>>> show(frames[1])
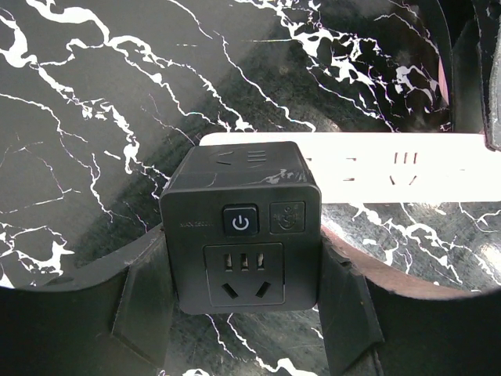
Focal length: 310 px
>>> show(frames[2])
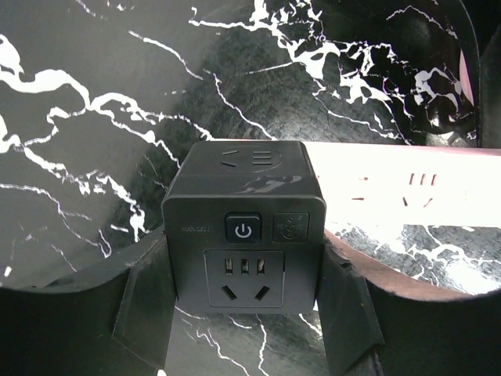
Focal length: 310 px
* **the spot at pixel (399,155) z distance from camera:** 18.8cm
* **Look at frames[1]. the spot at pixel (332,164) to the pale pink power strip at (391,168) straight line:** 3.9cm
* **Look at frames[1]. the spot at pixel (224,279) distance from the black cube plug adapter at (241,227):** 2.4cm
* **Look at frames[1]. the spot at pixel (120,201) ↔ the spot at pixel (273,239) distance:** 13.3cm
